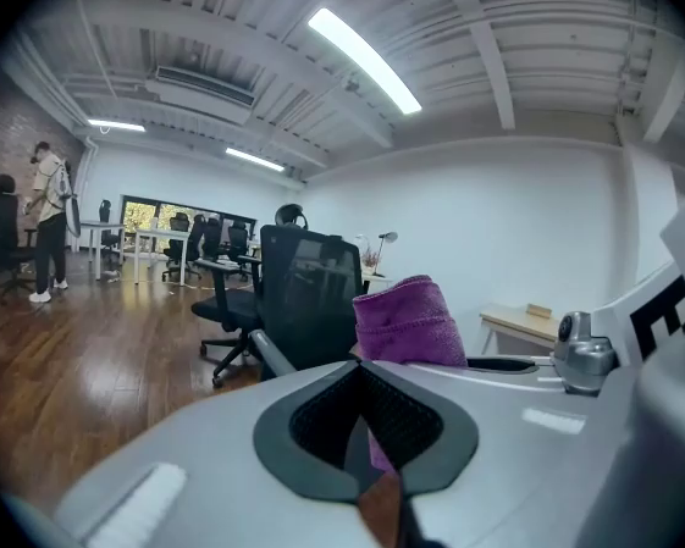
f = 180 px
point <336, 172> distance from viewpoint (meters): 3.61
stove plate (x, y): no stove plate visible
